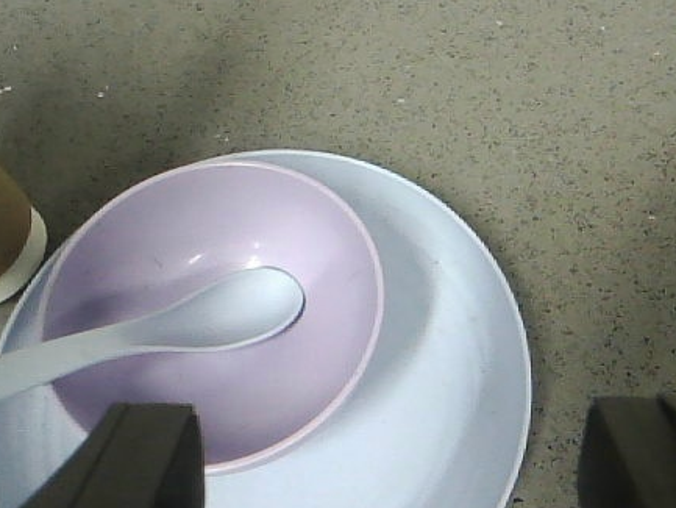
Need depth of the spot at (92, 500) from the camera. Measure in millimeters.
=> I'd estimate 88 millimeters.
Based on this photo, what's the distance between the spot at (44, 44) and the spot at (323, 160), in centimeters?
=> Estimated: 20.7 centimeters.
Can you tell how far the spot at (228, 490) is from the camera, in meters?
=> It's 0.323 meters away.
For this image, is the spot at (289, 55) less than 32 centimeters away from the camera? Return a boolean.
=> False
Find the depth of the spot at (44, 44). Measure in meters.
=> Approximately 0.471 meters.
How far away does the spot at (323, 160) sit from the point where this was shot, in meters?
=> Its depth is about 0.374 meters.
